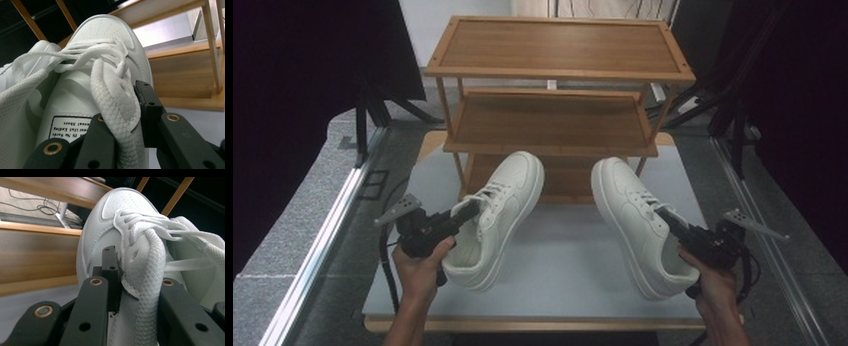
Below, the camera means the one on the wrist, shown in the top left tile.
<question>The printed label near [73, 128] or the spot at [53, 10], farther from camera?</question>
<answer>the spot at [53, 10]</answer>
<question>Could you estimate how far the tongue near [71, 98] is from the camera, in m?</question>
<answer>0.110 meters</answer>
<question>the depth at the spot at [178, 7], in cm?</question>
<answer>18.7 centimeters</answer>
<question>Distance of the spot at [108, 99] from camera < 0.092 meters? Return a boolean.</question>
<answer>true</answer>
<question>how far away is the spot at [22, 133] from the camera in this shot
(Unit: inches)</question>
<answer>3.7 inches</answer>
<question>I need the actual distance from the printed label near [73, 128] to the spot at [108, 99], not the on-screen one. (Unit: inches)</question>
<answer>1.4 inches</answer>
